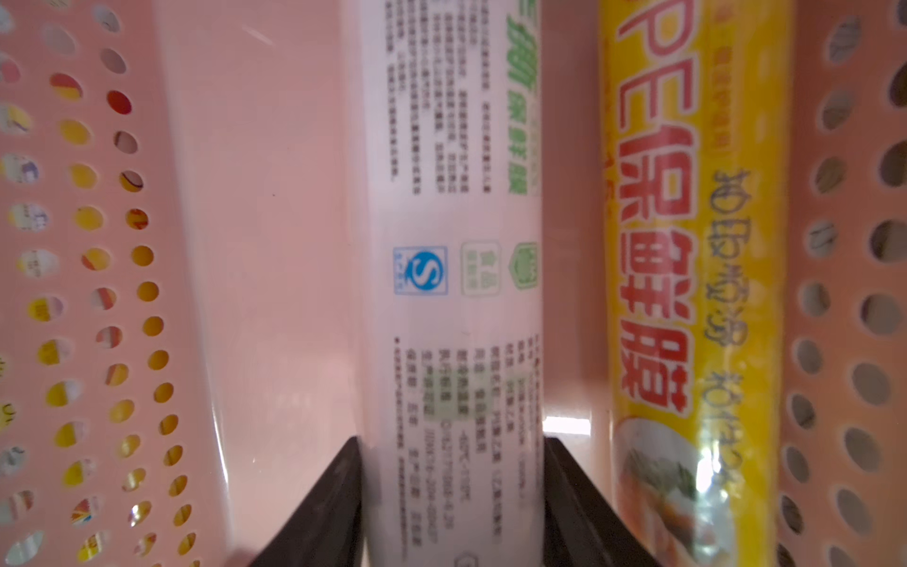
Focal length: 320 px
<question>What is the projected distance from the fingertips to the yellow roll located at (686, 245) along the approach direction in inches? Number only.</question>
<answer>0.5</answer>
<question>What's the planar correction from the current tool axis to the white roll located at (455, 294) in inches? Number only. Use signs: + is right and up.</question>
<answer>[0.0, 2.0]</answer>
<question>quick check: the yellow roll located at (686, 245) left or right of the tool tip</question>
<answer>right</answer>
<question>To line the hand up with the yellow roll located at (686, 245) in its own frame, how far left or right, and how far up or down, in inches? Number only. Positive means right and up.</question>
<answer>[2.3, 2.3]</answer>
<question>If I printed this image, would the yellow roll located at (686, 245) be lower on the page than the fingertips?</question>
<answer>no</answer>
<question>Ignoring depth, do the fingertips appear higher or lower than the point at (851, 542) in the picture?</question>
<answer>higher</answer>
